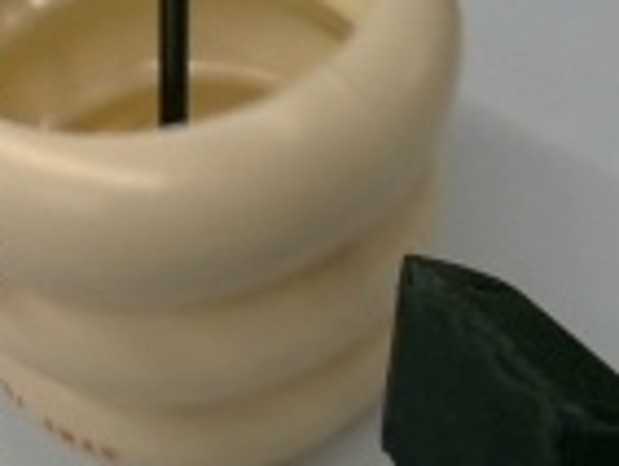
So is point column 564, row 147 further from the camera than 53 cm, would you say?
no

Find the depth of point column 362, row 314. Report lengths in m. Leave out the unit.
0.177

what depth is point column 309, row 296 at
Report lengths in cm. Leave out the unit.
16.5

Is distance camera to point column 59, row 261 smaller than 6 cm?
no

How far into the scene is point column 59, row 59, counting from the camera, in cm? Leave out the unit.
19.6

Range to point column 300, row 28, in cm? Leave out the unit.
19.8

